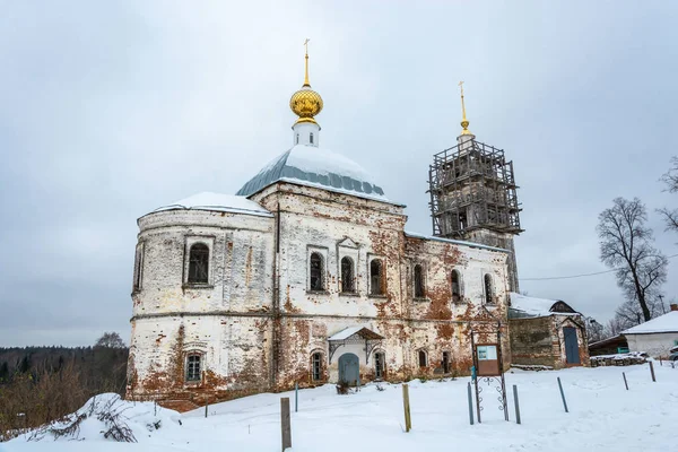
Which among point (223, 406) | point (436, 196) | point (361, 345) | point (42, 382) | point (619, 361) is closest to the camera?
point (42, 382)

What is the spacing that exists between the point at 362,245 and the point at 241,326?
6.23 m

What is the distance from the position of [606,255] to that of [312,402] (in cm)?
2789

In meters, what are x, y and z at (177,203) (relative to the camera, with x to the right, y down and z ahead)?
(-5.89, -0.81, 18.11)

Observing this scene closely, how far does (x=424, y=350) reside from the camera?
72.7ft

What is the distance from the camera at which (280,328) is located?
17844mm

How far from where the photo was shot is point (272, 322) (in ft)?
59.0

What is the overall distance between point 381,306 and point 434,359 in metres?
4.02

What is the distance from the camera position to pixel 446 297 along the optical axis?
23719mm

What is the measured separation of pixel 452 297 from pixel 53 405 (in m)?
18.5

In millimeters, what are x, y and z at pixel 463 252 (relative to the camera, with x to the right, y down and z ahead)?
(6374, 1355, 25266)

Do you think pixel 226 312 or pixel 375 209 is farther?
pixel 375 209

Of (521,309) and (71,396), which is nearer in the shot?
(71,396)

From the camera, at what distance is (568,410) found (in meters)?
11.8

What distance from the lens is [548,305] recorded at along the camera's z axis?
25109mm

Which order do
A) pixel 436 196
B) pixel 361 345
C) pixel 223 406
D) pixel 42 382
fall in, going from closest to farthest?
pixel 42 382 < pixel 223 406 < pixel 361 345 < pixel 436 196

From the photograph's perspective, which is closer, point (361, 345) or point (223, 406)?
point (223, 406)

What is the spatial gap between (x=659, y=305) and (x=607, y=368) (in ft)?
75.5

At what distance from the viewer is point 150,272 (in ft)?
56.5

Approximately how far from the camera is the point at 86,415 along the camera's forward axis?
8.54 m

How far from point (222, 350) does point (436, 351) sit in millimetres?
10306

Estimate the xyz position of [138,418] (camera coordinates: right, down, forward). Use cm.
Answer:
(-364, 350, 899)

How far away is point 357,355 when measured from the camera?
64.0 ft
